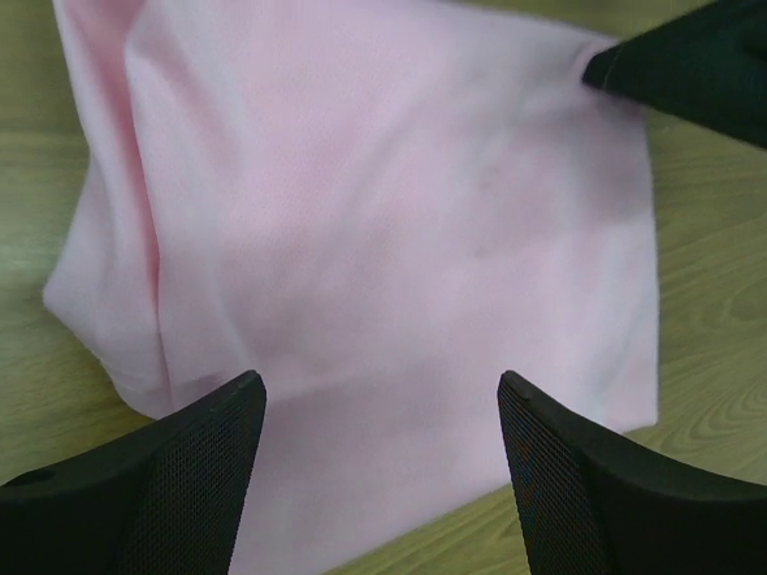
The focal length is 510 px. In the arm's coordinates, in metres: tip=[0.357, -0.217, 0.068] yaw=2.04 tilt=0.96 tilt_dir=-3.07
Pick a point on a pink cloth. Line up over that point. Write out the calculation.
Pink cloth: at (377, 204)
Spot straight below the gripper: (329, 368)
Error right in the image ≈ 0.016 m
Error up in the image ≈ 0.059 m
Image right, in the arm's axes = (cos(yaw), sin(yaw)) = (cos(2.04), sin(2.04)) = (-0.452, 0.892)
Image up, in the arm's axes = (-sin(yaw), cos(yaw)) = (-0.892, -0.452)
Move = error right · image right + error up · image up = 0.016 · (-0.452, 0.892) + 0.059 · (-0.892, -0.452) = (-0.060, -0.012) m
New position = tip + move = (0.357, -0.217) + (-0.060, -0.012) = (0.297, -0.229) m
Distance to move = √((-0.060)² + (-0.012)²) = 0.061 m
Lined up before moving (within 0.02 m)? 0.061 ≥ 0.02, so no
